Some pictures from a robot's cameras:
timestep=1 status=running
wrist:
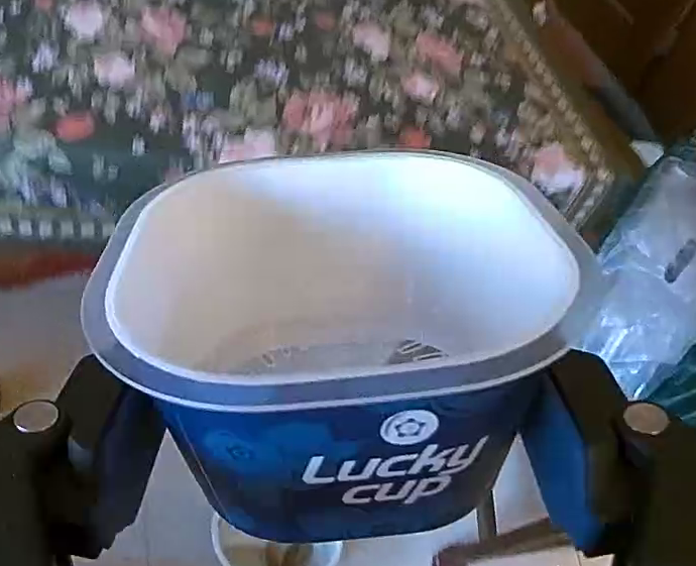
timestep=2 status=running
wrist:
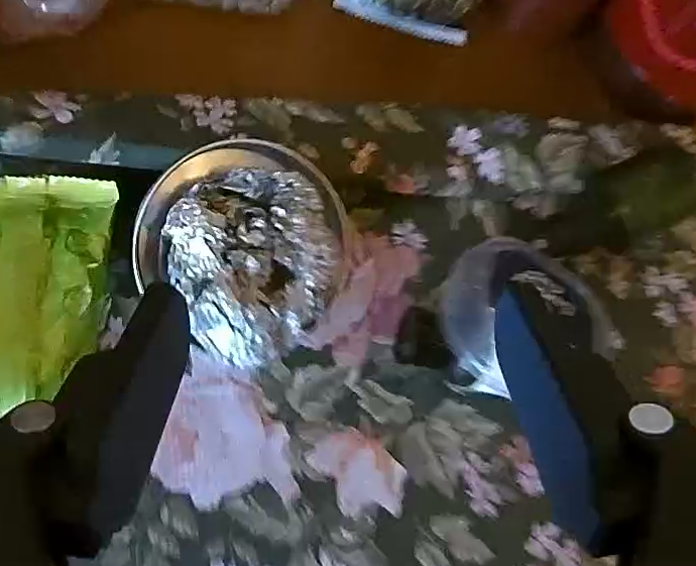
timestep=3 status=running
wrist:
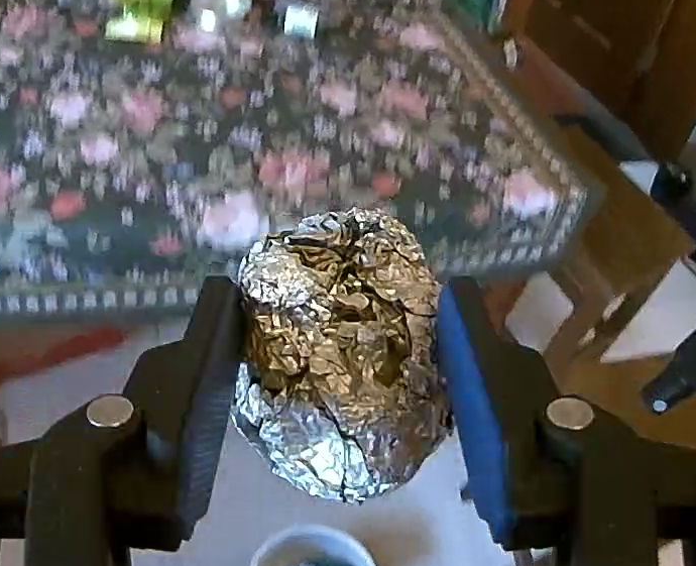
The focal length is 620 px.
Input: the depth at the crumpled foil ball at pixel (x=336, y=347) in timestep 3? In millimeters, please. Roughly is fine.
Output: 120mm
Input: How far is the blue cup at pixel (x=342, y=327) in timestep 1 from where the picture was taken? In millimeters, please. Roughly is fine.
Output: 137mm
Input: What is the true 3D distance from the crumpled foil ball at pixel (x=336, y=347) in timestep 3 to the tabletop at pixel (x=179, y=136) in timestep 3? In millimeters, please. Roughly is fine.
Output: 450mm
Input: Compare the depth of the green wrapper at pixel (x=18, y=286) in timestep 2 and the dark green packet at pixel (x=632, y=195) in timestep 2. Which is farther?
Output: the dark green packet
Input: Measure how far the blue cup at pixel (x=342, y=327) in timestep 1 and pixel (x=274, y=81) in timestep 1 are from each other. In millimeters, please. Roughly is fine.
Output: 394mm
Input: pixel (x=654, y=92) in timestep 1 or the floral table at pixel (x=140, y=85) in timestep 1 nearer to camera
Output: the floral table at pixel (x=140, y=85) in timestep 1
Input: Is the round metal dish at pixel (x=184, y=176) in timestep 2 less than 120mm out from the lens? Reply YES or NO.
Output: NO
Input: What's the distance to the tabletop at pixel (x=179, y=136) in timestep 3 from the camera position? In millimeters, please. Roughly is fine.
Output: 523mm
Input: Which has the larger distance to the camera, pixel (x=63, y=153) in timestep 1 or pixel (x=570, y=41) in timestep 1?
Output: pixel (x=570, y=41) in timestep 1
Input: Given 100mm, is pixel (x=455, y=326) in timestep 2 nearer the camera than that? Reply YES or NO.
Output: NO
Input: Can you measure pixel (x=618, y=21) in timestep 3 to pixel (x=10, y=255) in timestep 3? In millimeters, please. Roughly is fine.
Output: 2097mm
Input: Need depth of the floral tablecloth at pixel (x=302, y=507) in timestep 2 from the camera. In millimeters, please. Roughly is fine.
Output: 208mm
